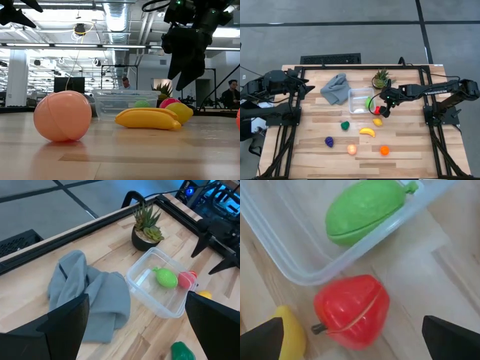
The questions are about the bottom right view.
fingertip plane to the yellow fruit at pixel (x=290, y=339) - 5.6 centimeters
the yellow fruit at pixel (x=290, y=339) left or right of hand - Left
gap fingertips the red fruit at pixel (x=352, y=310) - 4.5 centimeters
